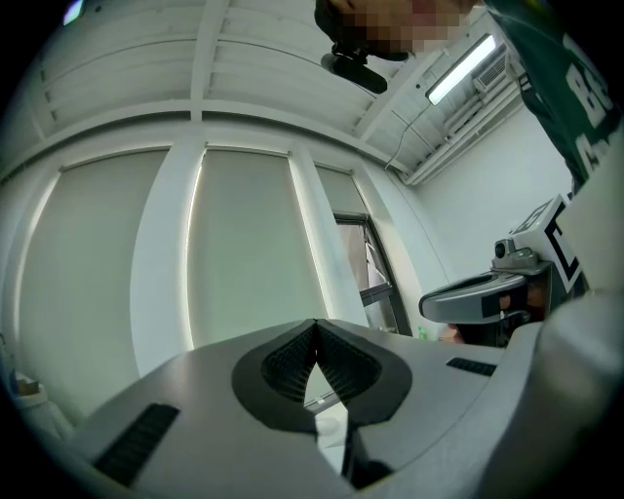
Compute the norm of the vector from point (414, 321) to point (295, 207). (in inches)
57.3
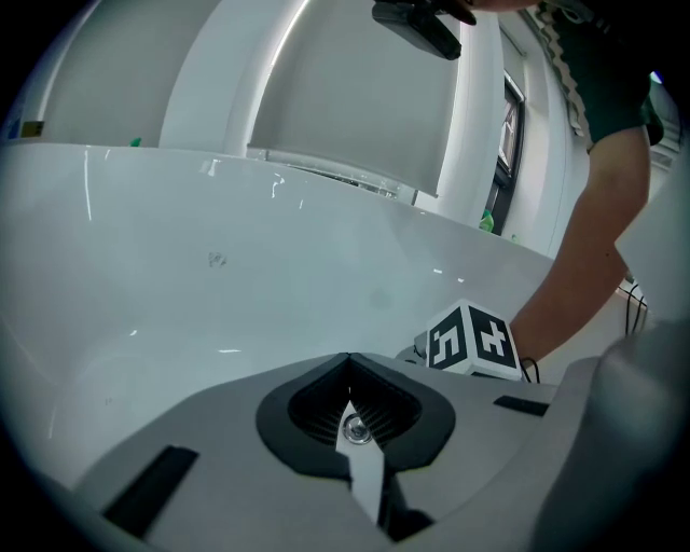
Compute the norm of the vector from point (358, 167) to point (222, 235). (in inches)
17.8
